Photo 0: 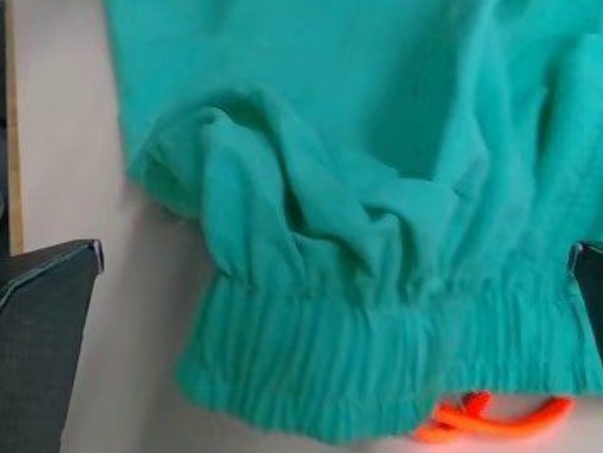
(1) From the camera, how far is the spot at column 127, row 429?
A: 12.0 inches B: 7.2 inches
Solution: B
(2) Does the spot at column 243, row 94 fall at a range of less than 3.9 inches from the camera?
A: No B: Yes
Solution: A
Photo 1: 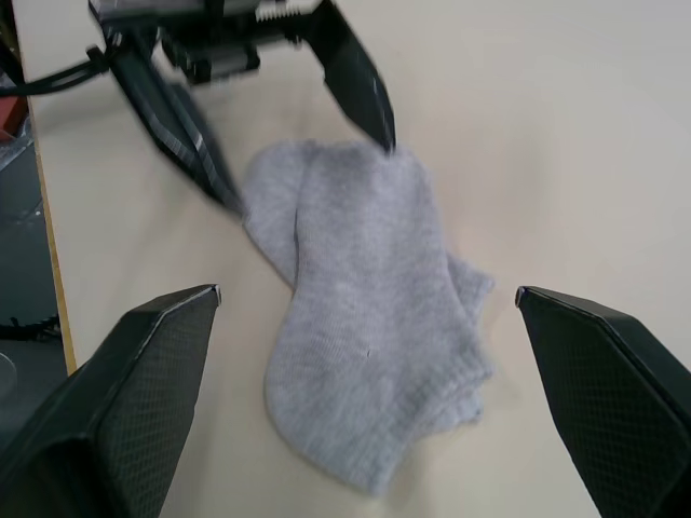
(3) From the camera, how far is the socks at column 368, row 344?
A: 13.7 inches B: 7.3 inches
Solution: B
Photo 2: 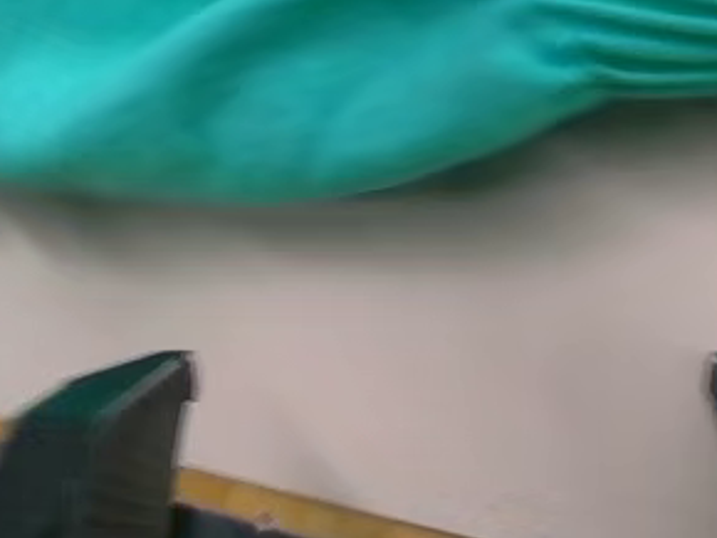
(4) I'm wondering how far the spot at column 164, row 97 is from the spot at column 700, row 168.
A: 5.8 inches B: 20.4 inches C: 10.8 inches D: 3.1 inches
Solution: D
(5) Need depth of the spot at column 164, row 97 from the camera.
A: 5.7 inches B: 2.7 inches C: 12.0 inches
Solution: A
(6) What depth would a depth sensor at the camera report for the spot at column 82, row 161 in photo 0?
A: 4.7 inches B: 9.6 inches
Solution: B
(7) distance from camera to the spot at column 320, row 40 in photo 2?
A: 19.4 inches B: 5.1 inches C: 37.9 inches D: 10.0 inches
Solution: B
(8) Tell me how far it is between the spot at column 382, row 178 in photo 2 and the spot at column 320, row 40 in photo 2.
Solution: 0.8 inches
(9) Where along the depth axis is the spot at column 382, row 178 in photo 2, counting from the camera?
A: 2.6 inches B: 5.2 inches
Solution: B
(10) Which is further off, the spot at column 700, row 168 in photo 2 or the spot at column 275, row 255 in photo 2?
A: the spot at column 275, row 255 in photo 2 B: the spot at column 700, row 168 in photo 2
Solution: A
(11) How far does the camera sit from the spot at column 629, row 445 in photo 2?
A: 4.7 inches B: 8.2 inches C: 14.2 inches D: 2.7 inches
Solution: A
